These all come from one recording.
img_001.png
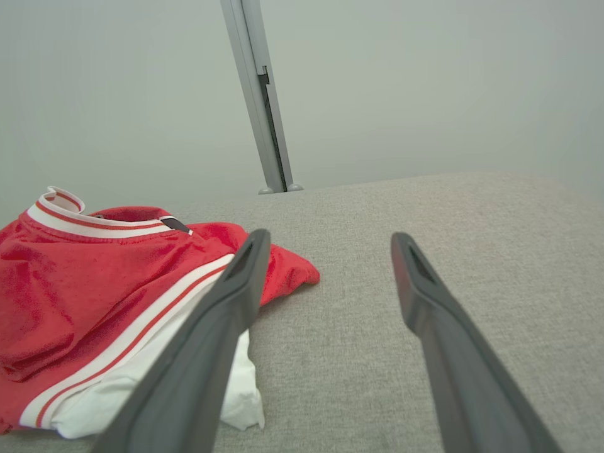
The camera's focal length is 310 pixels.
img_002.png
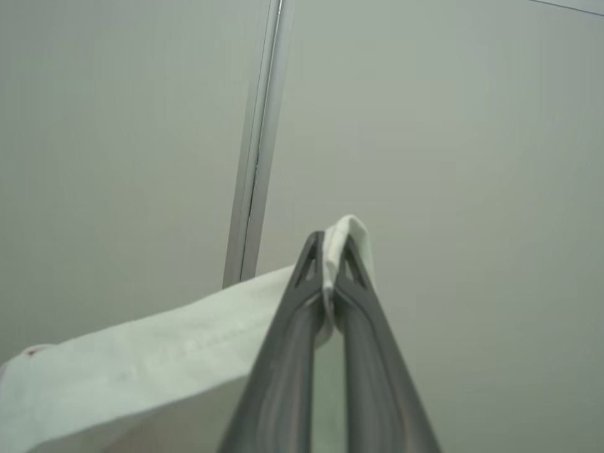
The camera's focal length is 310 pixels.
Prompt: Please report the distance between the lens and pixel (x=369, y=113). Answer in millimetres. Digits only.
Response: 666

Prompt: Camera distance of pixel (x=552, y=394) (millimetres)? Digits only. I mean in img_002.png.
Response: 673

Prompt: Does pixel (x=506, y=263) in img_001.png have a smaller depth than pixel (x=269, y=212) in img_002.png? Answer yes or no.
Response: Yes.

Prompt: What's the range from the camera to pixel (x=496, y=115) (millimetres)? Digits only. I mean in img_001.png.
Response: 605

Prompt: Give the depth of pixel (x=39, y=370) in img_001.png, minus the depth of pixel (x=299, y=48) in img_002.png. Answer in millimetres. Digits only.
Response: -466

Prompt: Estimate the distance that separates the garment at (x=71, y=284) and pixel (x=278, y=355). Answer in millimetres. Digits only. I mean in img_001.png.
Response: 140

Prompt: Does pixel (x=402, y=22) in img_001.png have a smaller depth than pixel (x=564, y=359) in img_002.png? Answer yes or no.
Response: Yes.

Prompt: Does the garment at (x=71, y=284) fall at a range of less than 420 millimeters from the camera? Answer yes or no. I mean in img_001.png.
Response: Yes.

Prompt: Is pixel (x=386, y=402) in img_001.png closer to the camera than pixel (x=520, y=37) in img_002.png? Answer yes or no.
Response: Yes.

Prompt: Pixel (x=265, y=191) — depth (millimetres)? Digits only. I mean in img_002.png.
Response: 701

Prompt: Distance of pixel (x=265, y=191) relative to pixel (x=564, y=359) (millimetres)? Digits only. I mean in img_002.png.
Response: 815

